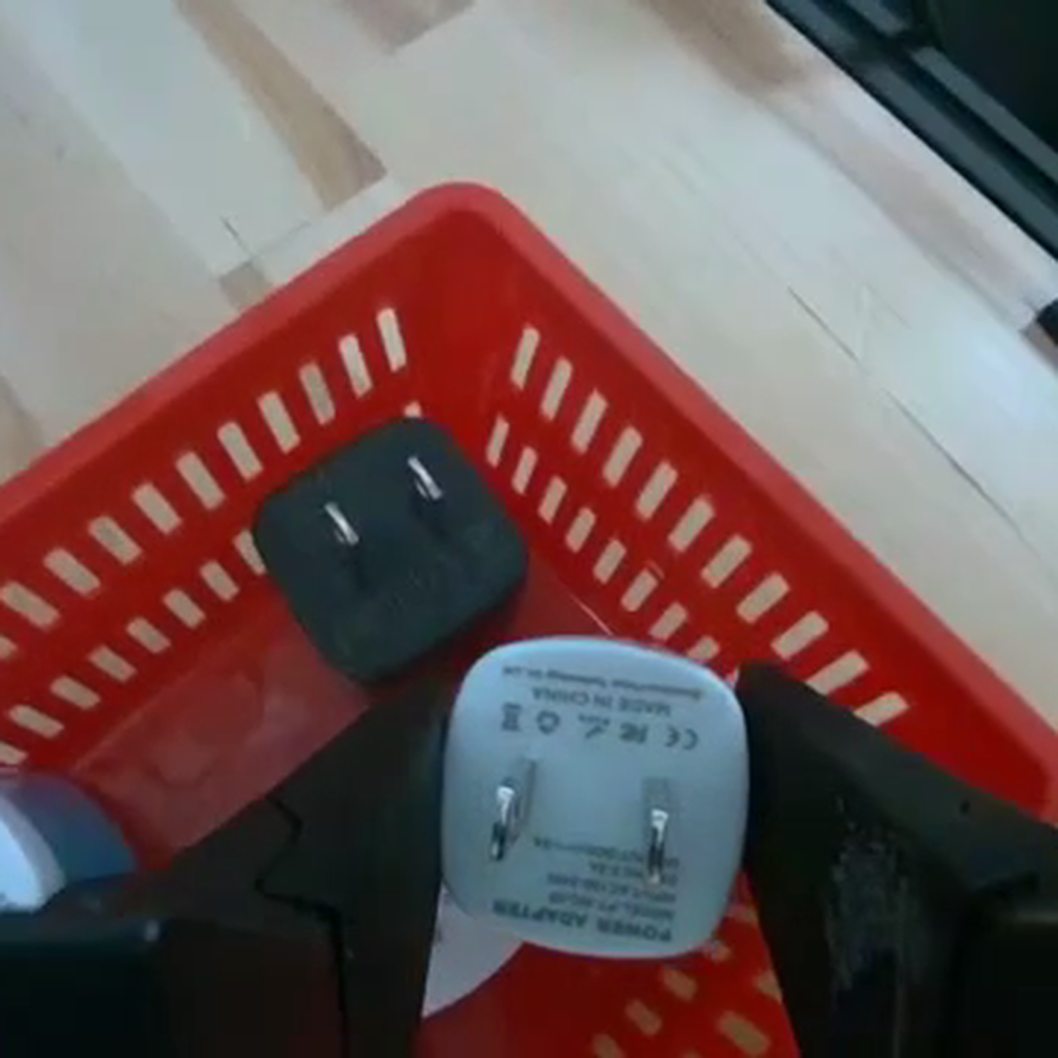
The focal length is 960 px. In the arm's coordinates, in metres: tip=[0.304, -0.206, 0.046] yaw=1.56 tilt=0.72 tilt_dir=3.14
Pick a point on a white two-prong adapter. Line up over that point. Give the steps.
White two-prong adapter: pixel (595, 792)
Spot straight below the gripper: (594, 704)
Gap right in the image ≈ -0.002 m
Gap up in the image ≈ -0.012 m
Image right, in the arm's axes = (cos(yaw), sin(yaw)) = (cos(1.56), sin(1.56)) = (0.011, 1.000)
Image up, in the arm's axes = (-sin(yaw), cos(yaw)) = (-1.000, 0.011)
Move = gap right * image right + gap up * image up = -0.002 * (0.011, 1.000) + (-0.012) * (-1.000, 0.011) = (0.012, -0.002) m
Goal = tip + move = (0.304, -0.206) + (0.012, -0.002) = (0.316, -0.208) m
Length of the move = sqrt(0.012^2 + (-0.002)^2) = 0.012 m
Lined up already (within 0.02 m)? 0.012 < 0.02, so yes
